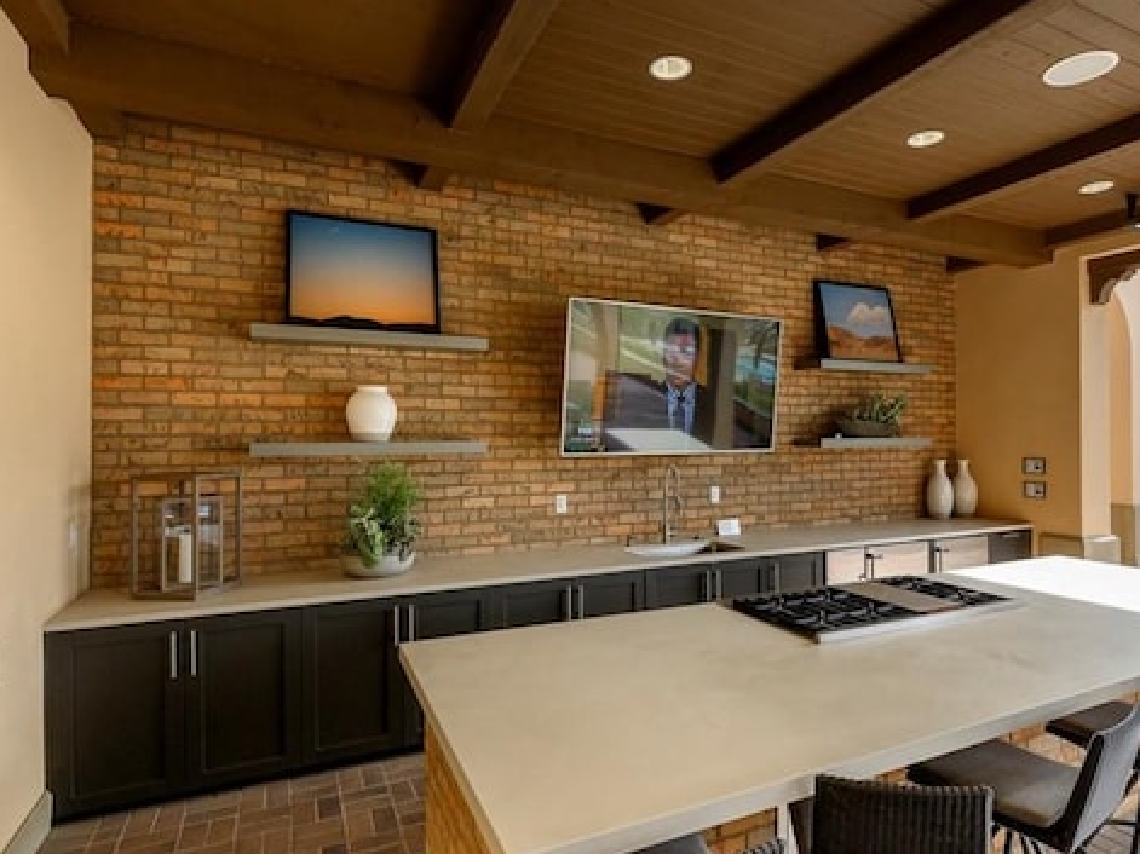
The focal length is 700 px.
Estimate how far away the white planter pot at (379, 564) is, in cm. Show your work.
Edge pixels: (342, 568), (414, 564)
Actual size ~ 34.1 cm
Size in the image = sqrt((414 - 342)**2 + (568 - 564)**2) = 72 px
Depth = focal length * actual size / size in the image = 700 * 34.1 / 72 = 331.5 cm
